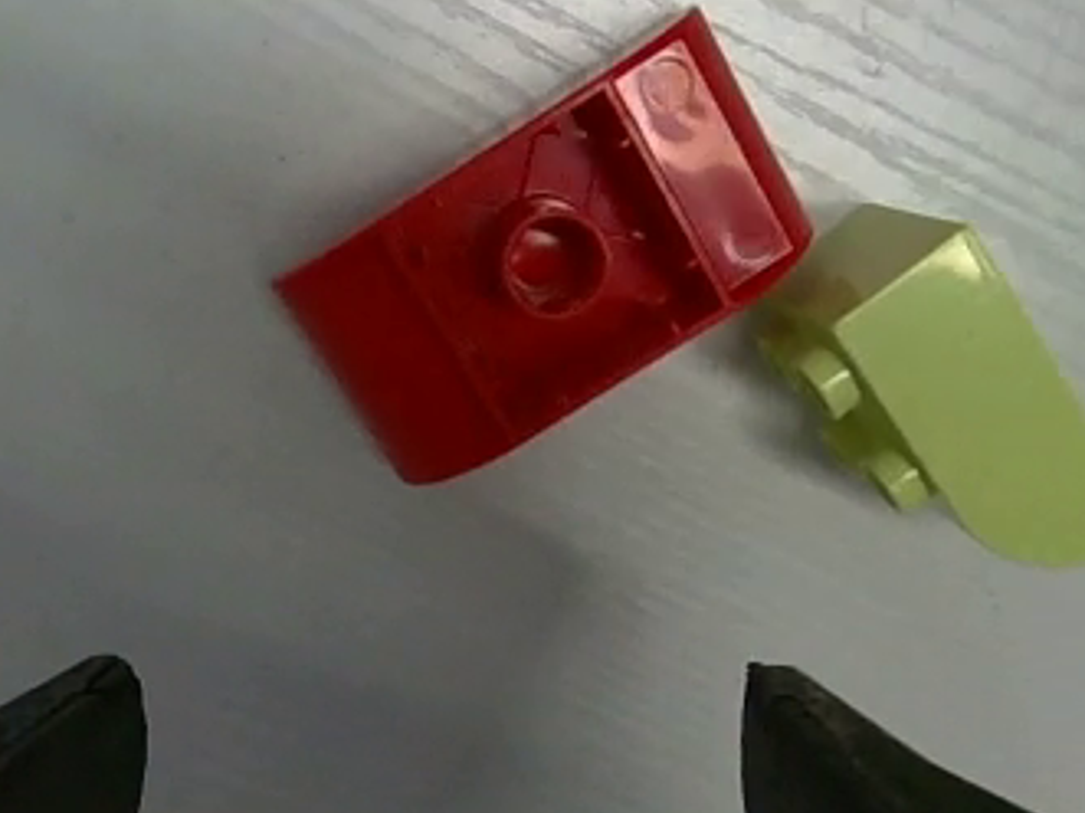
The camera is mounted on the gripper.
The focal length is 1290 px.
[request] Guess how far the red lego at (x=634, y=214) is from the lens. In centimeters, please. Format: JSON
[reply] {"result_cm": 15.4}
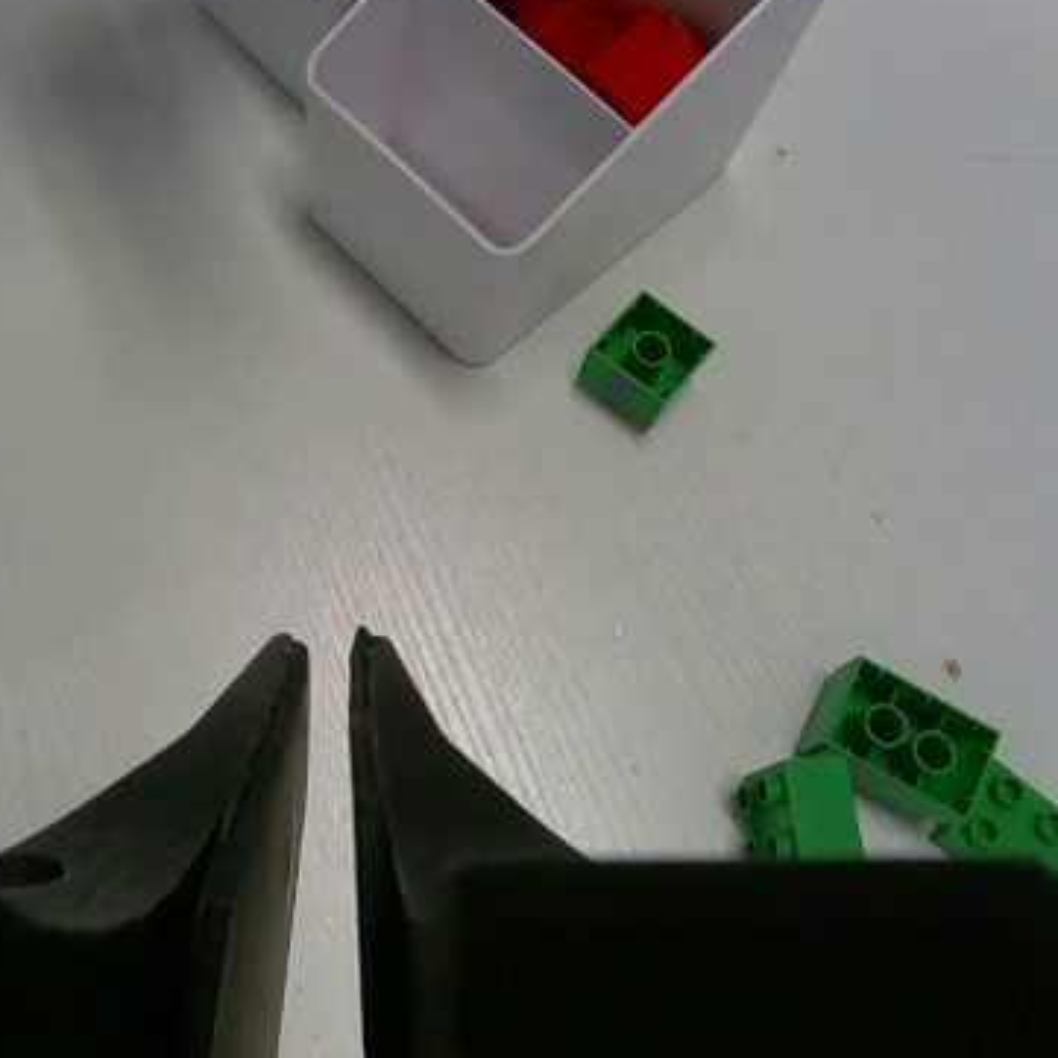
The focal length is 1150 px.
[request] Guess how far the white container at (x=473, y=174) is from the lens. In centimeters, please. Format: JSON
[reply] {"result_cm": 40.5}
